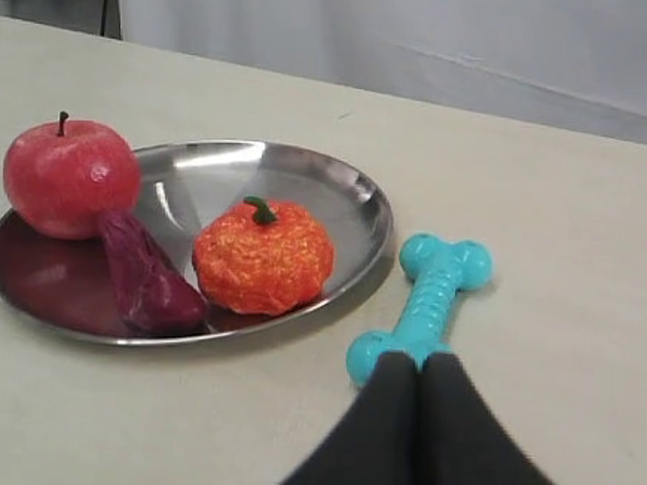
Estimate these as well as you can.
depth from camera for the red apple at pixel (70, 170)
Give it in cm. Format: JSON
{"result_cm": 46.2}
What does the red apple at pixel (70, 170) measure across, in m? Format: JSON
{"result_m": 0.079}
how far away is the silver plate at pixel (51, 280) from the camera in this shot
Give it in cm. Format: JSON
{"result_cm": 45.3}
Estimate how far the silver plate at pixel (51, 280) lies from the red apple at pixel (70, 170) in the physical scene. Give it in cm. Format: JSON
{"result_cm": 6.9}
